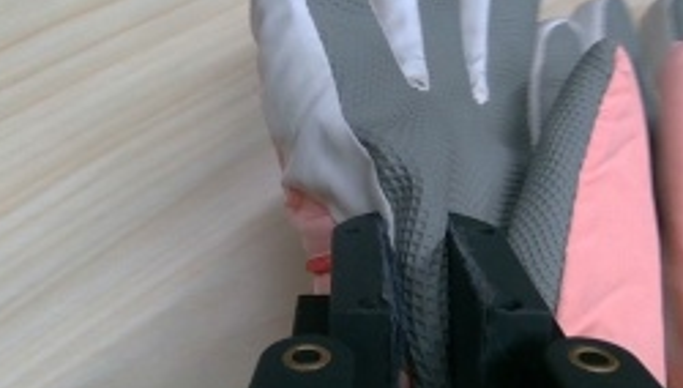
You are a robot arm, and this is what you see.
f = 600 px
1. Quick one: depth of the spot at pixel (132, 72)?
20.3cm
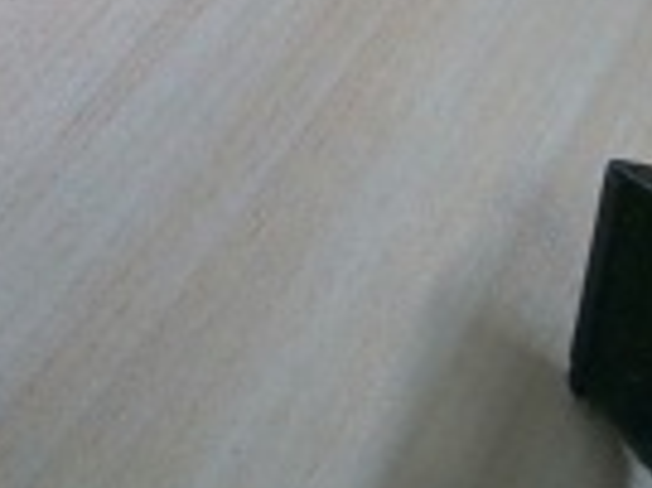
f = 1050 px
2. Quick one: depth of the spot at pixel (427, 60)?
12.6cm
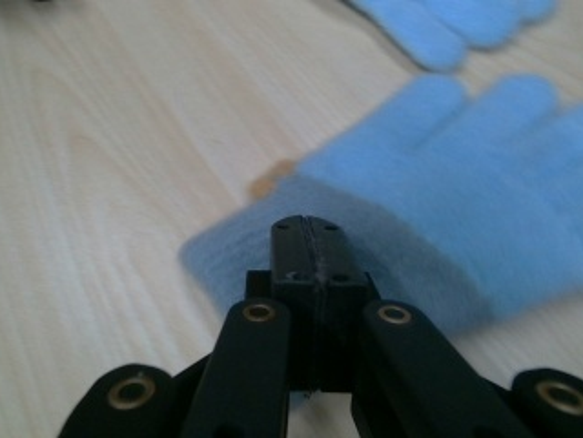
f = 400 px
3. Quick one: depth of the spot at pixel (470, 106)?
12.0cm
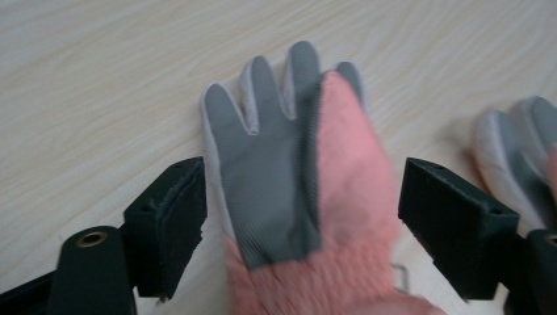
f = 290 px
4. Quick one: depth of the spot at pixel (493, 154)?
17.8cm
